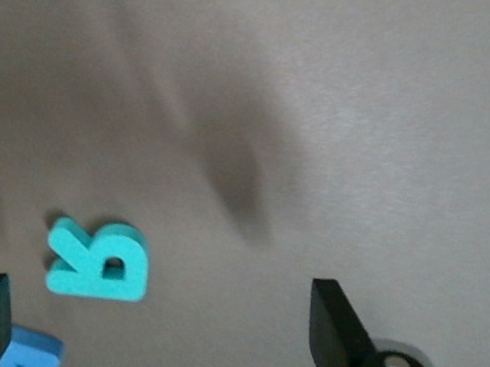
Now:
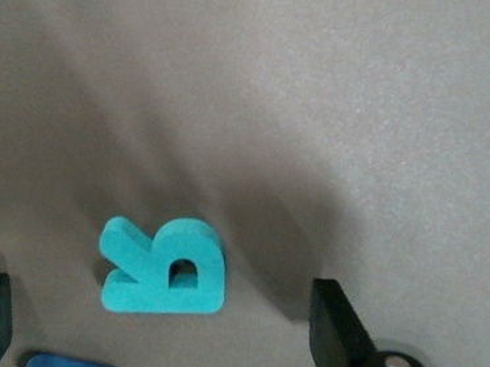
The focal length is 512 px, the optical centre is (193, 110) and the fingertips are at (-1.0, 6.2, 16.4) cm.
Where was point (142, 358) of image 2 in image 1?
[76, 330]
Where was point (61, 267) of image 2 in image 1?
[16, 253]
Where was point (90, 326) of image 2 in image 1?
[35, 302]
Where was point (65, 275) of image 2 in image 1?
[19, 260]
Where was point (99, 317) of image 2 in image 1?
[44, 296]
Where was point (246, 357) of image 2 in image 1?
[160, 335]
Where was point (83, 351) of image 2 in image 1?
[28, 322]
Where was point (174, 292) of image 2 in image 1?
[106, 282]
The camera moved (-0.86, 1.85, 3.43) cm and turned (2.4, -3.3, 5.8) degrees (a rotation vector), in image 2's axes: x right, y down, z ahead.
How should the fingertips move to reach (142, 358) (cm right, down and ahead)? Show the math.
Same point in image 1: (76, 330)
Lens distortion: small, but the shift is too small to rely on once the turn is undone
Depth by eye ≈ 15.4 cm
Right of the camera = (x − centre x) × depth / focal length = (142 − 193) × 15.4 / 512 = -1.5 cm
Down from the camera = (y − centre y) × depth / focal length = (358 − 110) × 15.4 / 512 = 7.5 cm
From the fingertips = (right, down, depth) − fingertips = (-1.5, 7.5, 15.4) − (-1.0, 6.2, 16.4) = (-0.5, 1.3, -1.0) cm
Is that point where the fingertips would close? maybe
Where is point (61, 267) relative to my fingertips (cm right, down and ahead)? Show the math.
Same point in image 1: (16, 253)
Lens distortion: small
With the camera's turn undone = (16, 253) rotated by (-2.4, 3.3, -5.8) degrees = (63, 289)
Disparity in y = 289 − 267 = 22 px
Pixels from centre = 289 − 110 = 179 px
Depth = (focal length × move down − pixels from centre × move ahead) / disparity = (512 × 1.85 − 179 × 3.43) / 22 = (947.2 − 613.97) / 22 = 333.23 / 22 = 15.1 cm
Right of the camera = (x − centre x) × depth / focal length = (61 − 193) × 15.1 / 512 = -3.9 cm
Down from the camera = (y − centre y) × depth / focal length = (267 − 110) × 15.1 / 512 = 4.6 cm
From the fingertips = (right, down, depth) − fingertips = (-3.9, 4.6, 15.1) − (-1.0, 6.2, 16.4) = (-2.9, -1.6, -1.3) cm
Is that point where the fingertips would close? maybe
